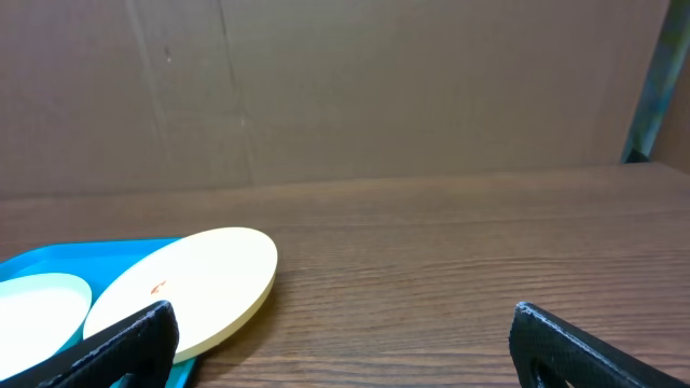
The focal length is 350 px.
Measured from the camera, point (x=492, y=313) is 326mm away.
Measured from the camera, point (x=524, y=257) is 396mm away.
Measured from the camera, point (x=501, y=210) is 492mm away.
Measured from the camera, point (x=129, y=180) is 644mm away.
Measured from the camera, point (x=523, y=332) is 88mm away.
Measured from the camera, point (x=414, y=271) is 389mm away.
